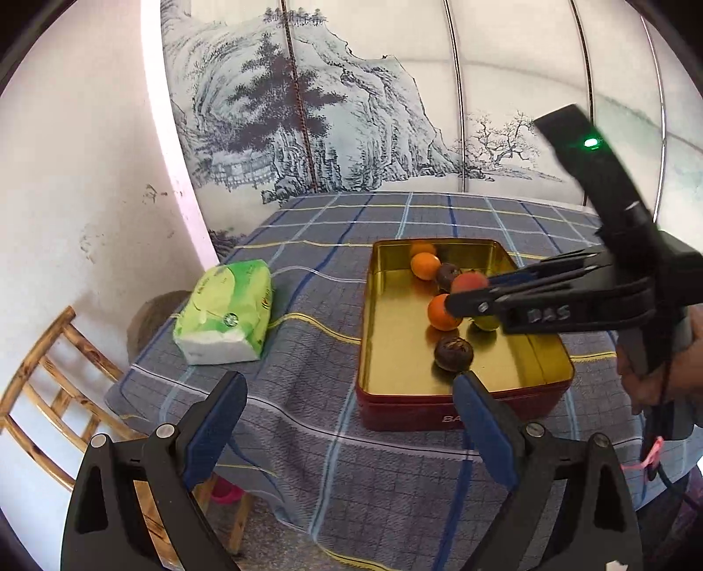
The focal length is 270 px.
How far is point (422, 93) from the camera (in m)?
0.62
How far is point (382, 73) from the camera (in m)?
0.59
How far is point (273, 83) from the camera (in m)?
0.62
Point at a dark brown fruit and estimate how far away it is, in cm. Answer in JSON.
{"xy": [452, 353], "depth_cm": 22.5}
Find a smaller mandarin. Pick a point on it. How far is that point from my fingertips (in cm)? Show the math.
Where the fingertips would meet: at (349, 369), depth ≈ 13.1 cm
Smaller mandarin: at (425, 264), depth ≈ 33.3 cm
Ahead = object depth - fingertip depth = 33.3 - 13.1 = 20.2 cm
Right of the fingertips ≈ 9.7 cm
Down from the fingertips ≈ -7.8 cm
Straight-line distance = sqrt(ahead^2 + right^2 + down^2) = sqrt(20.2^2 + 9.7^2 + (-7.8)^2) = 23.7 cm
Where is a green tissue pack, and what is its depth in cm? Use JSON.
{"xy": [223, 322], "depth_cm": 26.0}
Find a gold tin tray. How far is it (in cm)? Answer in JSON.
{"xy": [399, 340], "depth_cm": 27.5}
